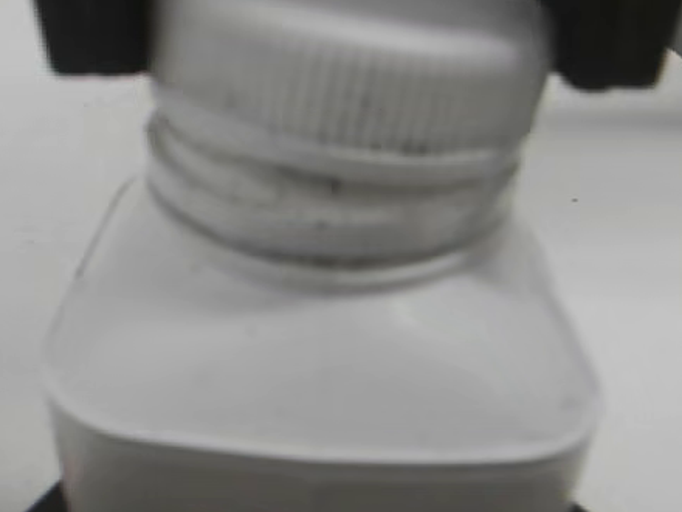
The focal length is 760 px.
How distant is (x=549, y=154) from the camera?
0.346 m

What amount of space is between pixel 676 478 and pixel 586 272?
0.089 metres

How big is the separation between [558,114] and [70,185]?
236 mm

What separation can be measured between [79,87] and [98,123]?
4.4 cm

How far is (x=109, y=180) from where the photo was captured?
29.4 cm

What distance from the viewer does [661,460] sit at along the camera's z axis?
19.8 centimetres

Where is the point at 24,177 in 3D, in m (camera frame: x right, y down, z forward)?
(-0.124, -0.031, 0.291)

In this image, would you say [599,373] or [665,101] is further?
[665,101]

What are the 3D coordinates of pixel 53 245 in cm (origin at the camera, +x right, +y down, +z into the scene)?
(-9.8, -0.3, 25.3)

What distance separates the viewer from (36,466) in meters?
0.176

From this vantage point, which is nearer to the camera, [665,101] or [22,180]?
[22,180]

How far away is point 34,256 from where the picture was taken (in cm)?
24.7

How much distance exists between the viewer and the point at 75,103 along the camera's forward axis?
354mm

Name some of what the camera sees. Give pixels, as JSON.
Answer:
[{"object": "cap", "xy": [344, 41]}]

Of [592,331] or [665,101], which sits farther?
[665,101]

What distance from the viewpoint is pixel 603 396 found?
211mm

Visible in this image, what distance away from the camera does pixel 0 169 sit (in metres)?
0.294

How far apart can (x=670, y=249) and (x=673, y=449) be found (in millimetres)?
103
